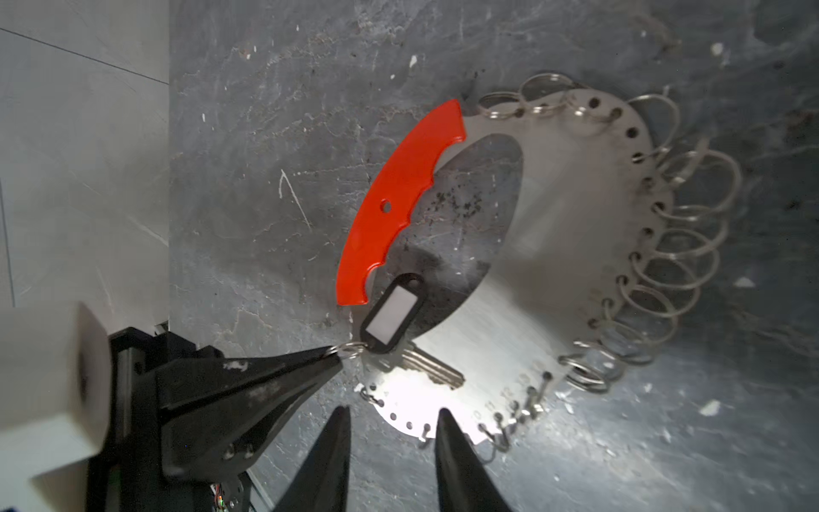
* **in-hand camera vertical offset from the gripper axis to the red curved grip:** 0.049 m up
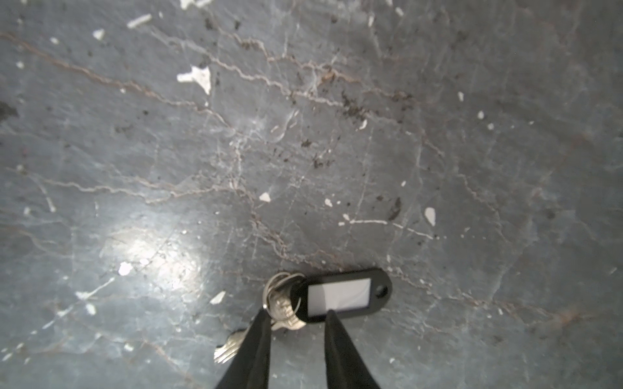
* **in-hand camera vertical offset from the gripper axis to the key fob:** 0.004 m up
